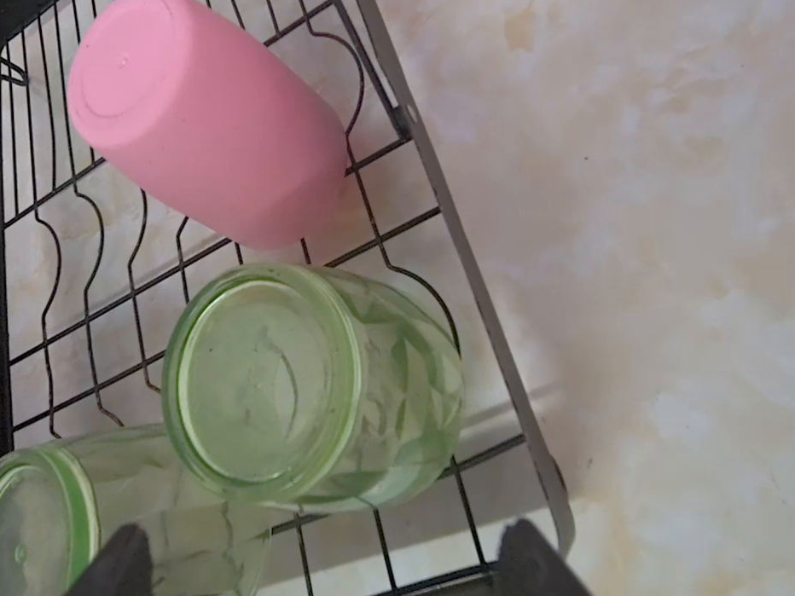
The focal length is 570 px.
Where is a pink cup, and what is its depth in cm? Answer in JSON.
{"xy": [199, 115], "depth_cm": 19.4}
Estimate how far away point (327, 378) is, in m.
0.150
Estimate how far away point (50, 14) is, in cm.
43.9
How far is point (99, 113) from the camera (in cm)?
20.0
